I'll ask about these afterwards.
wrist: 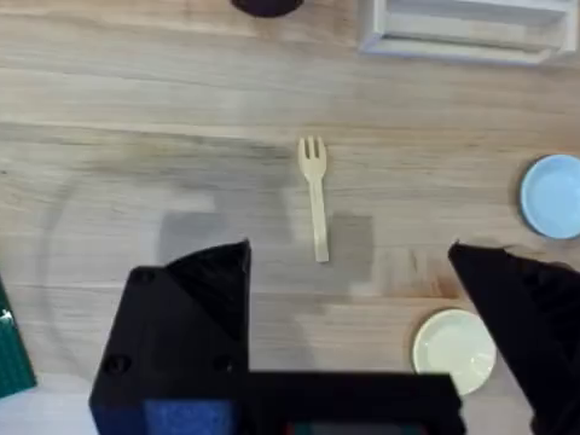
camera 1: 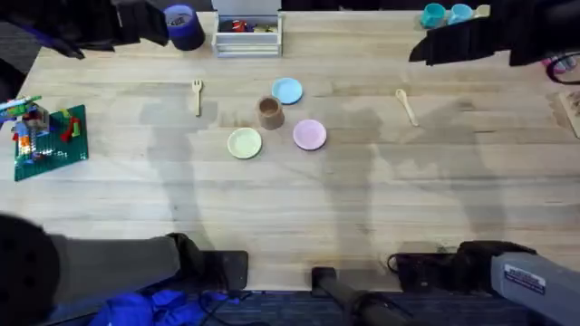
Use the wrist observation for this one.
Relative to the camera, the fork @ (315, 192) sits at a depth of 40 centimeters.
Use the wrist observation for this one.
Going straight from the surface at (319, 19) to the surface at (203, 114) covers 14 centimeters.
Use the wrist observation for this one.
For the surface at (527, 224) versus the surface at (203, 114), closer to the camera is the surface at (203, 114).
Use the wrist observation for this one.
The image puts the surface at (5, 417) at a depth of 35 centimeters.
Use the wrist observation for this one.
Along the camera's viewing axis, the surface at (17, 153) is 35 centimeters out.
